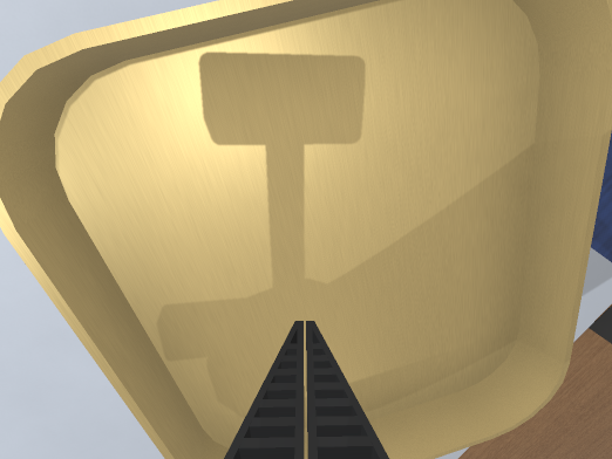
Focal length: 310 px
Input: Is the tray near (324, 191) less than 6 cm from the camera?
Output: no
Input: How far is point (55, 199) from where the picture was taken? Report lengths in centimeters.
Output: 12.2 cm
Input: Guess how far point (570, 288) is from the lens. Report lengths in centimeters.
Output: 16.2 cm
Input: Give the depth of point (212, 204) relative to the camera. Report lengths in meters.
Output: 0.141 m
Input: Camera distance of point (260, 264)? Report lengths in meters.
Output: 0.158 m
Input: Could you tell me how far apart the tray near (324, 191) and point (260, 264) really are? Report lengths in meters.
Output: 0.049 m
